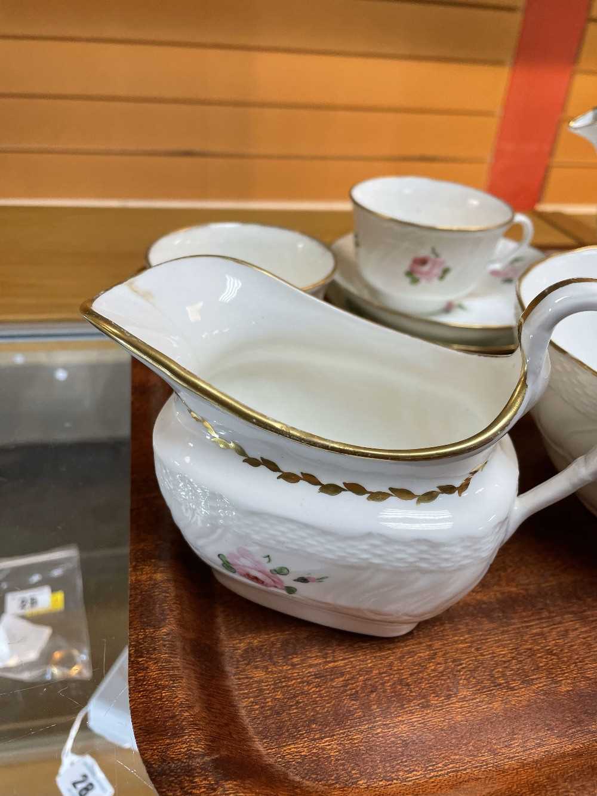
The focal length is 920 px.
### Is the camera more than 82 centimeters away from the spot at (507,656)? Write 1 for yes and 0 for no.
0

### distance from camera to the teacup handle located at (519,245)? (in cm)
48.7 centimeters.

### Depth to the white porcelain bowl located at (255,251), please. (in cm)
46.1 centimeters.

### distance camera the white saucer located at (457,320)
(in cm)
45.5 centimeters.

